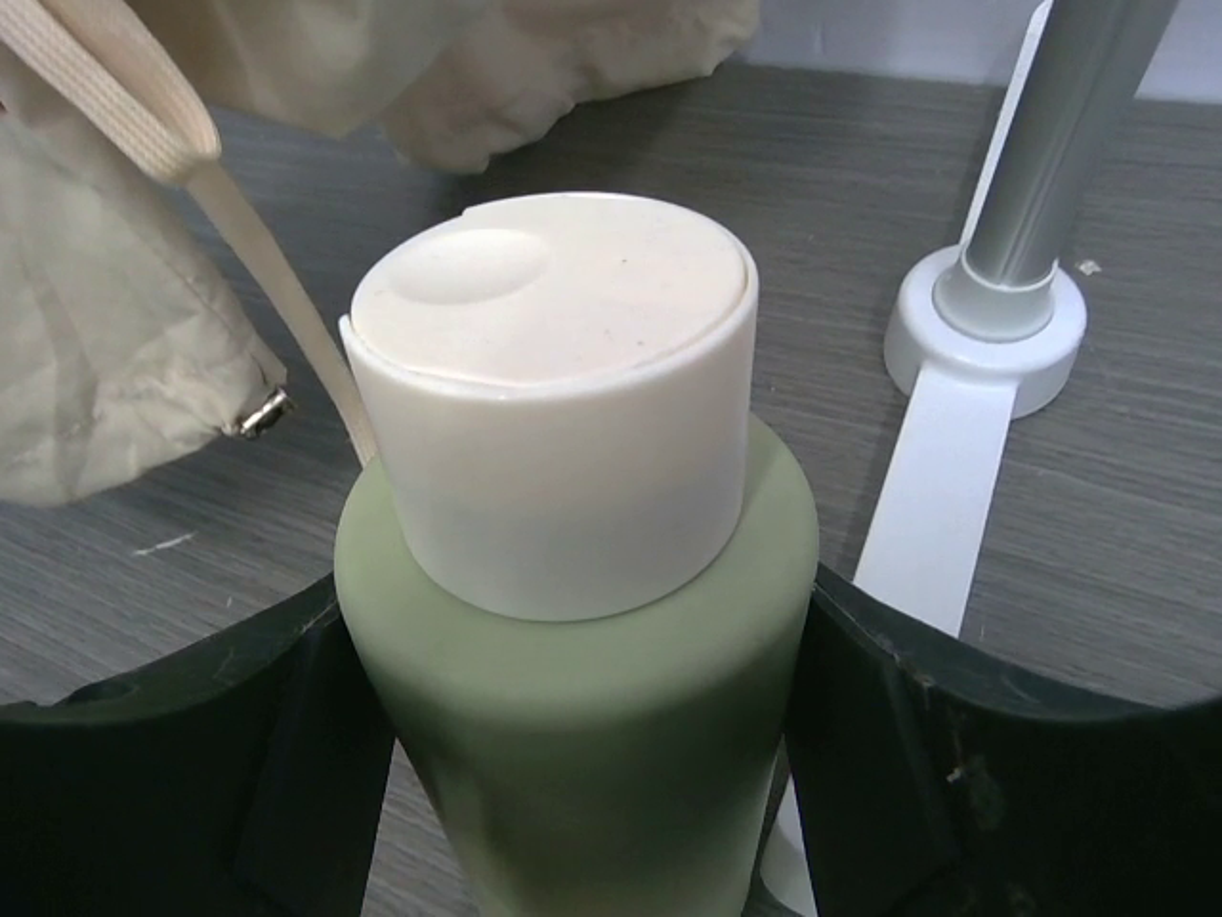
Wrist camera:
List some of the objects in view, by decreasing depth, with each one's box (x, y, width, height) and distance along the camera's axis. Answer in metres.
- white metal stand: [762, 0, 414, 917]; 0.228 m
- beige fabric bag: [0, 0, 758, 504]; 0.197 m

